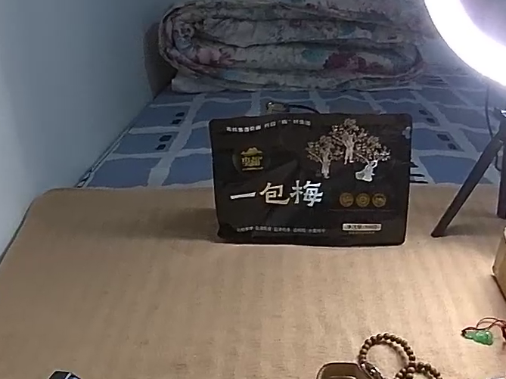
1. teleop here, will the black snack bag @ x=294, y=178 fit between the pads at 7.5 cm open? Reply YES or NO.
NO
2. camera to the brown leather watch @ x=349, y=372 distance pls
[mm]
398 mm
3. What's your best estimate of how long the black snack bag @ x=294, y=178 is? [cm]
23.7 cm
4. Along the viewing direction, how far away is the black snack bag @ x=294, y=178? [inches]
22.0 in
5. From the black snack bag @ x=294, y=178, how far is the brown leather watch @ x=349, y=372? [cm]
25.5 cm
